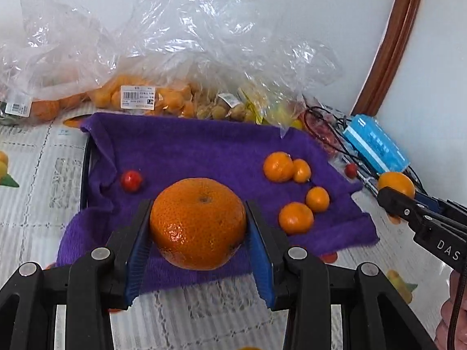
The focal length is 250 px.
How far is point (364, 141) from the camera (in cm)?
43.2
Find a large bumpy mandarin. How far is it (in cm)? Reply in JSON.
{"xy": [197, 223], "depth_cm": 9.3}
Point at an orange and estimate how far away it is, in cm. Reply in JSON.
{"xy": [396, 184], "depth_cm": 16.8}
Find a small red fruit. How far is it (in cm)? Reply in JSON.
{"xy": [132, 180], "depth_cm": 24.9}
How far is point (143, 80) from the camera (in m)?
0.357
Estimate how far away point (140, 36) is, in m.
0.257
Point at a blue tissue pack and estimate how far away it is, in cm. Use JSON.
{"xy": [376, 146], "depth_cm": 41.0}
